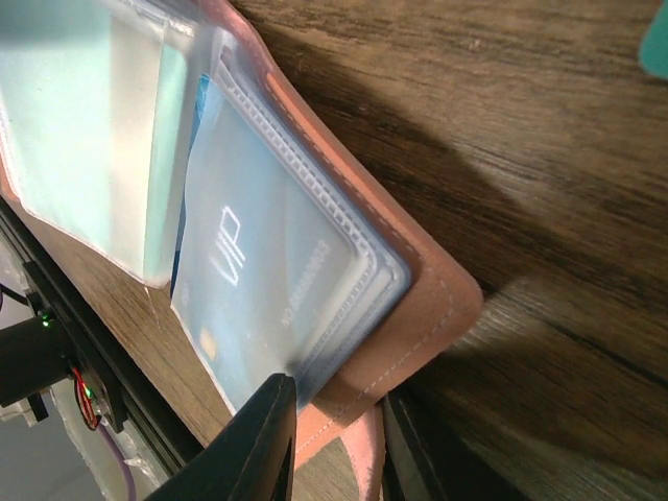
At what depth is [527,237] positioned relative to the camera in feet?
0.206

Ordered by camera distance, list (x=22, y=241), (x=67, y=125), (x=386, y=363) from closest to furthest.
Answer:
1. (x=386, y=363)
2. (x=67, y=125)
3. (x=22, y=241)

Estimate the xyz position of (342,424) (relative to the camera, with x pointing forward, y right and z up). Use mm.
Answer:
(88, 2, -38)

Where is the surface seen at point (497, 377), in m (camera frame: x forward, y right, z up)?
(0.075, 0.031, -0.023)

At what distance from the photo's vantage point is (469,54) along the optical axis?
2.35 inches

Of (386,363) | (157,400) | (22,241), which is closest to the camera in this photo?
(386,363)

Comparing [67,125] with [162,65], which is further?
[67,125]

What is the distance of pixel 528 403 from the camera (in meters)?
0.072

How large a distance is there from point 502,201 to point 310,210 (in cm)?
3.3

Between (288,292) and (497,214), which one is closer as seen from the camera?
(497,214)

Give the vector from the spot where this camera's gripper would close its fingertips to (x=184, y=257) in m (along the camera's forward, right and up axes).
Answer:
(0.027, -0.046, 0.032)

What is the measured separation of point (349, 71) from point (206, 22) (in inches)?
1.42

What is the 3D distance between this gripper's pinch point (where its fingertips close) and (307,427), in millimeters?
13

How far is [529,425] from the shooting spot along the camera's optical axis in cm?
7.4

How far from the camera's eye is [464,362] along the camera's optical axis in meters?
0.079

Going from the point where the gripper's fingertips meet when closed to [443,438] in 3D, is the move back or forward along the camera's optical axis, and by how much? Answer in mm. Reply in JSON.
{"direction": "back", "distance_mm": 32}

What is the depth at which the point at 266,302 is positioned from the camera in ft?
0.309

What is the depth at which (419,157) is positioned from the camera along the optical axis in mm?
71

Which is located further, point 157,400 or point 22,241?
point 22,241

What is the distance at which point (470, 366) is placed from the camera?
78mm

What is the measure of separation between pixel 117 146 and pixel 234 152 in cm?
4.9

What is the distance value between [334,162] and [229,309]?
5.7 cm

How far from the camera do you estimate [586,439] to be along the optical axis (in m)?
0.067

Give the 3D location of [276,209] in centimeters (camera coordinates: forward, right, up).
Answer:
(8.3, -1.1, 0.8)

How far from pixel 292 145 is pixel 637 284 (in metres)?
0.058

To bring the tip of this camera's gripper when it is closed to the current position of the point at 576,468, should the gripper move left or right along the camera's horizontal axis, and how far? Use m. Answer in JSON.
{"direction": "right", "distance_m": 0.041}

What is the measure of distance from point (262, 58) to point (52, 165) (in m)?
0.098
